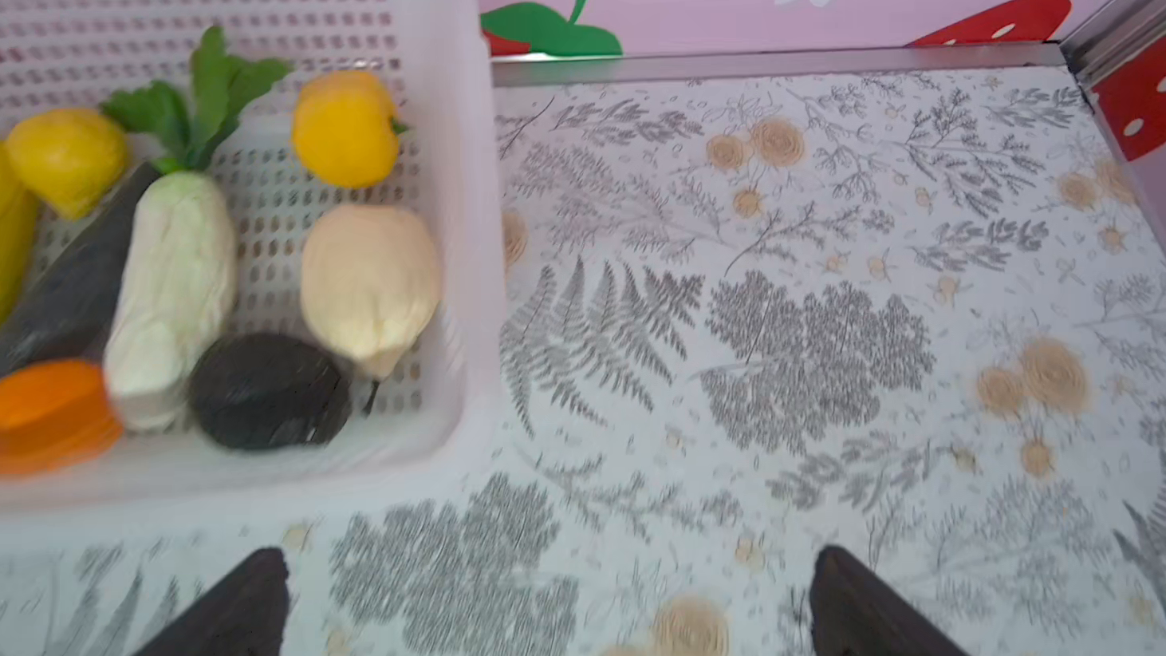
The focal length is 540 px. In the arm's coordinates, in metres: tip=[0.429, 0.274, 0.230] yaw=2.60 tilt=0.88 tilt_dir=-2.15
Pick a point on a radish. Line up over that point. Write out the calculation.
Radish: pixel (173, 298)
Where the gripper would land: (525, 546)
Error right in the image: about -0.186 m
Error up in the image: about 0.112 m
Image right, in the arm's axes = (cos(yaw), sin(yaw)) = (cos(2.60), sin(2.60)) = (-0.857, 0.516)
Image up, in the arm's axes = (-sin(yaw), cos(yaw)) = (-0.516, -0.857)
Move = error right * image right + error up * image up = -0.186 * (-0.857, 0.516) + 0.112 * (-0.516, -0.857) = (0.102, -0.192) m
New position = tip + move = (0.429, 0.274) + (0.102, -0.192) = (0.531, 0.082) m
Length of the move = sqrt(0.102^2 + (-0.192)^2) = 0.217 m
Lined up before the move (within 0.02 m)? 0.217 >= 0.02, so no
